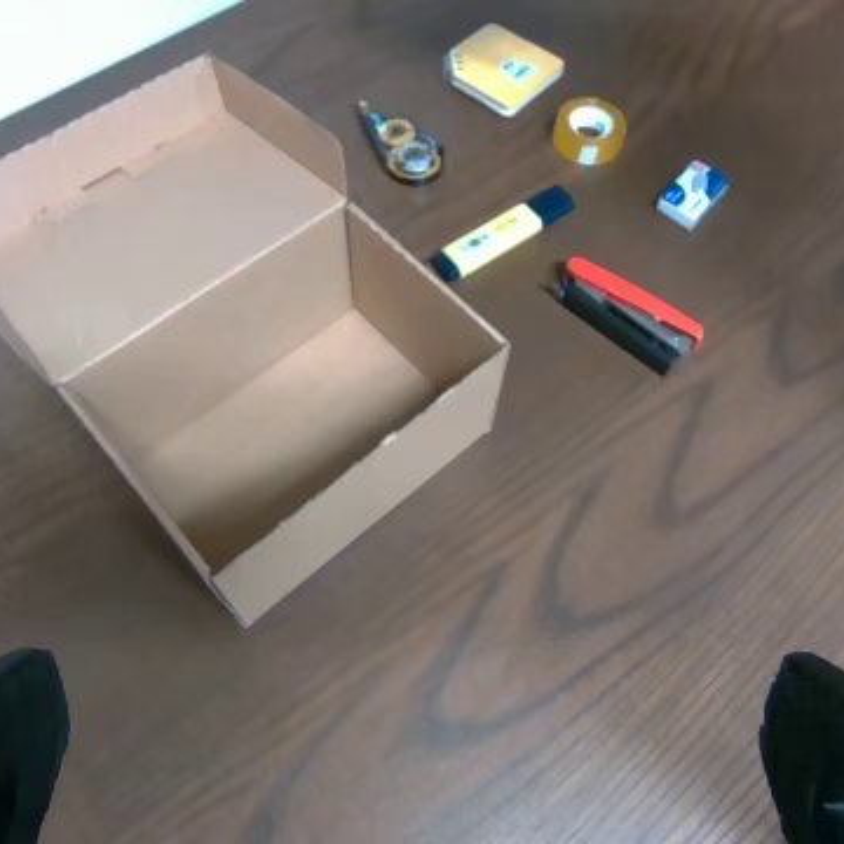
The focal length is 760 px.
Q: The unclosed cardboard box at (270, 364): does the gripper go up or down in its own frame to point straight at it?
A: Down
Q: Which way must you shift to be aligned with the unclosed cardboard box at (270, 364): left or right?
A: Left
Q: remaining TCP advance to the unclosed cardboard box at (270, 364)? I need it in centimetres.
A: 39.8 centimetres
